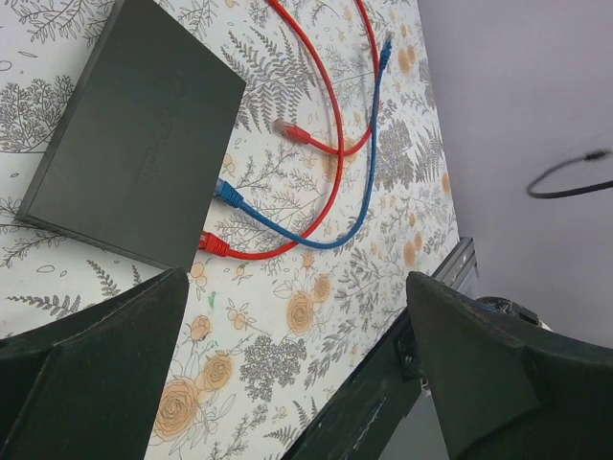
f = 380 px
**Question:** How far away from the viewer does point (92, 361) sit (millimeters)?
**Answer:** 82 mm

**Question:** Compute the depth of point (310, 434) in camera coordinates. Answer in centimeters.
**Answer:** 37.7 cm

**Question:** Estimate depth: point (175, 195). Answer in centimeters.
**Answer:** 24.7 cm

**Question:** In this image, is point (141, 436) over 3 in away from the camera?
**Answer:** yes

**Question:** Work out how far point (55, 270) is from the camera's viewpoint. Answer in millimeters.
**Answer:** 213 mm

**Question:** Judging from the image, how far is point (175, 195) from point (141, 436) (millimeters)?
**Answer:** 166 mm

